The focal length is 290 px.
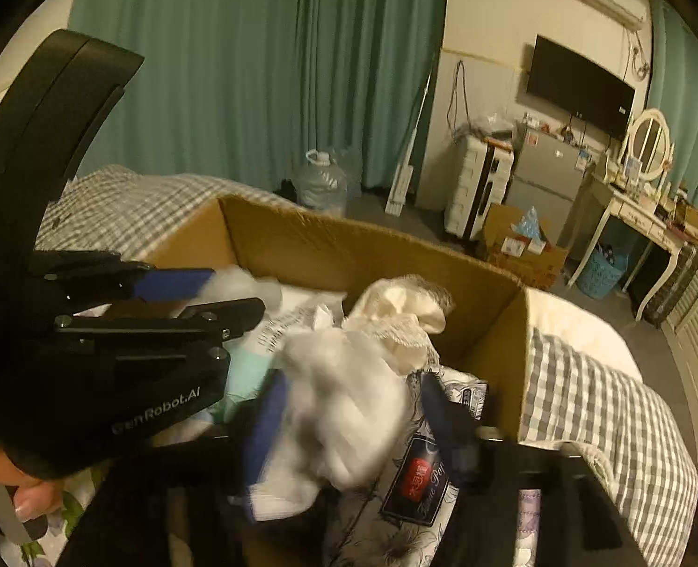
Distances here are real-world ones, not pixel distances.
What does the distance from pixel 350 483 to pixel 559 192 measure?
1.680 meters

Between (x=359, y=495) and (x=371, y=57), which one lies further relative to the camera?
(x=371, y=57)

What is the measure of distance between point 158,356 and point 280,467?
0.081 metres

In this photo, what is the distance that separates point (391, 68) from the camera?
1.486 m

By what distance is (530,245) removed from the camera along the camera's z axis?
43.48 inches

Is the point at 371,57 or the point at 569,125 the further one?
the point at 371,57

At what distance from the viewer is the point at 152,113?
0.807 meters

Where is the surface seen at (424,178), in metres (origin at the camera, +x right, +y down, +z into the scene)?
(0.504, -0.714, 1.826)

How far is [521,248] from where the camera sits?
44.47 inches

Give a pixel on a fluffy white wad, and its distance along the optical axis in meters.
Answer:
(345,408), 0.111 meters

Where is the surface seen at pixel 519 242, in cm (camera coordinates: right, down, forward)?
(76.0, -19.4, 112.4)

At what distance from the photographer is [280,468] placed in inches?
4.30

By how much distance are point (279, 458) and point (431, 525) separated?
0.243ft

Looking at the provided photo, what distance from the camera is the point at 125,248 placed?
30.4 centimetres

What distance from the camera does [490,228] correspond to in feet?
4.434

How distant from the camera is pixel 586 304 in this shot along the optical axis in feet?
4.274

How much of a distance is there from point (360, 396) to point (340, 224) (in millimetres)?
101

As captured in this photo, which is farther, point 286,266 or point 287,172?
point 287,172
